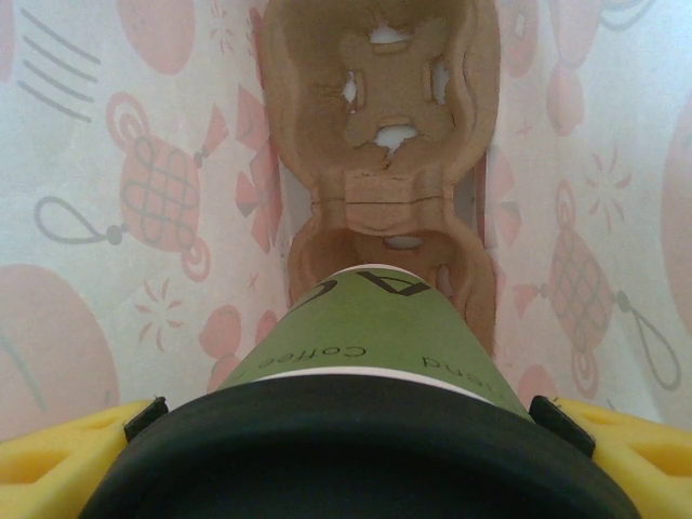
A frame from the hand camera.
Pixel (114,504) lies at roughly 0.060 metres from the camera.
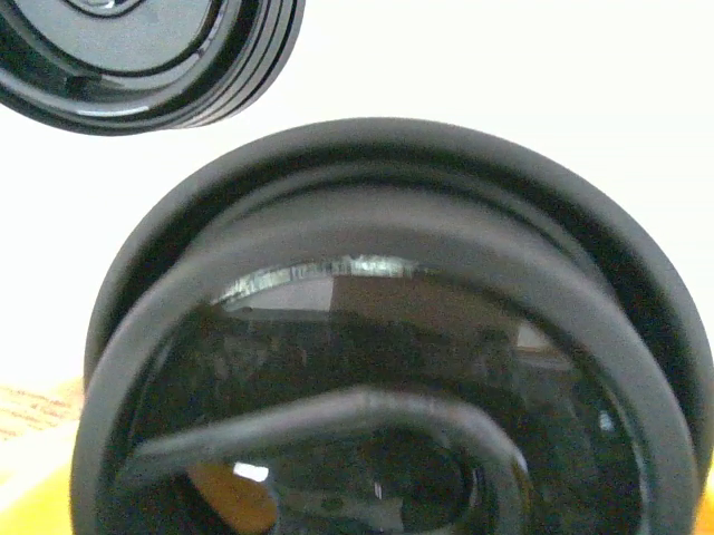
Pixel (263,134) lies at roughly 0.159 metres from the camera.
